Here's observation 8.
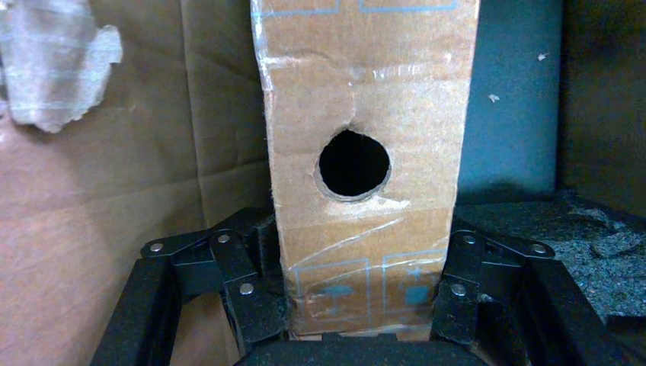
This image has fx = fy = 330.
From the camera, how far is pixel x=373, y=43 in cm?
approximately 8.2 cm

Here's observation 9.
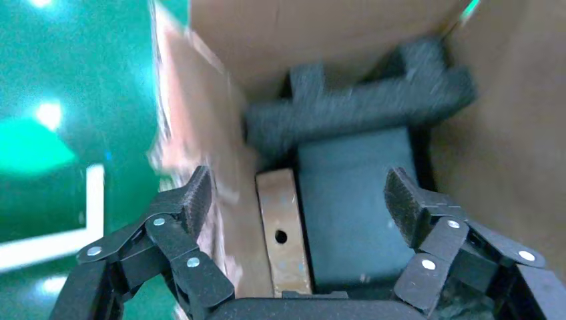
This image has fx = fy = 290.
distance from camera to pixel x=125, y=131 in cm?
approximately 41.0 cm

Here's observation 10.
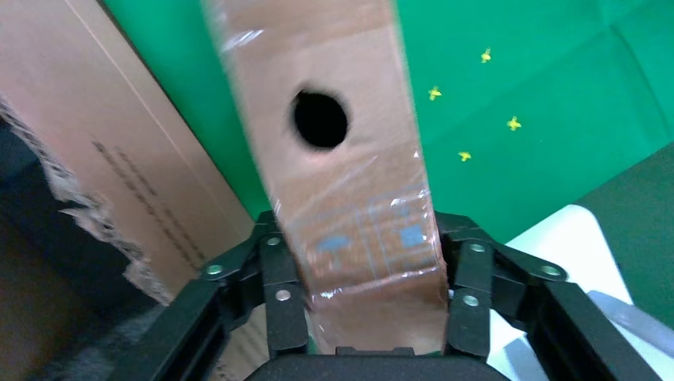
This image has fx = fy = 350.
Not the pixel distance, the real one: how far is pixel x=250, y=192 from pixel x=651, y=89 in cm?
approximately 42.6 cm

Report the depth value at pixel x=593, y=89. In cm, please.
approximately 35.0 cm

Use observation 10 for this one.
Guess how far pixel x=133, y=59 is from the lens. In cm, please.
approximately 26.4 cm

